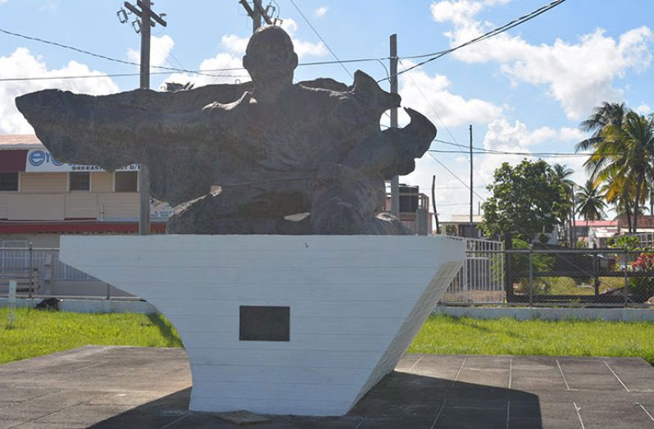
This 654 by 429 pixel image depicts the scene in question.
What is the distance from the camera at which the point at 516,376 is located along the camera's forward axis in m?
8.07

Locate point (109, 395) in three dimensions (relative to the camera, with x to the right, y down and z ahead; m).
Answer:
(-1.96, 1.63, 7.07)

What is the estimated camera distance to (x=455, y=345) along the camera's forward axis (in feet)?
36.2

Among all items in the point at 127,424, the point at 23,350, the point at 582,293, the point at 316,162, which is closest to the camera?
the point at 127,424

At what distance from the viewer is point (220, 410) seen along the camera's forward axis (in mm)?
6371

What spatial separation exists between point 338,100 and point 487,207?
25.6 meters

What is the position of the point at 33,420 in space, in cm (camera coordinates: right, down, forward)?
(-225, 158, 602)

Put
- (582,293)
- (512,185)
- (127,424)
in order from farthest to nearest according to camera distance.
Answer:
(512,185) → (582,293) → (127,424)

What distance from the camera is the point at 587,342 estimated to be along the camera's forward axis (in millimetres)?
11234

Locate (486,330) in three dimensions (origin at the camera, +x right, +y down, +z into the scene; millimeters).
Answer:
(2640, 1927, 13000)

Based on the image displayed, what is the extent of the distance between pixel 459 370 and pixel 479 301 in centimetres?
743

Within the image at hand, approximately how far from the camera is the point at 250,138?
7234 millimetres

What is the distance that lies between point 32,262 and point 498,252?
11260 millimetres

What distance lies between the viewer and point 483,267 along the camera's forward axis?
16.1 m

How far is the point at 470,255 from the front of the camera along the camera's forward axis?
16.0m

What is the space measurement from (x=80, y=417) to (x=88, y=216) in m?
17.8

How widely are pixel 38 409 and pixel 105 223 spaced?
54.6ft

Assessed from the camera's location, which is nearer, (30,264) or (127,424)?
(127,424)

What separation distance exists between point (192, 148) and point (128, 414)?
257 centimetres

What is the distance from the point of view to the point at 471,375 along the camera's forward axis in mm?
8117

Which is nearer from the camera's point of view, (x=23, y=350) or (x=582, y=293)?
(x=23, y=350)

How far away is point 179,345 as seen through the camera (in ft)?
37.6

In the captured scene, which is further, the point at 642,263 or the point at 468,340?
the point at 642,263
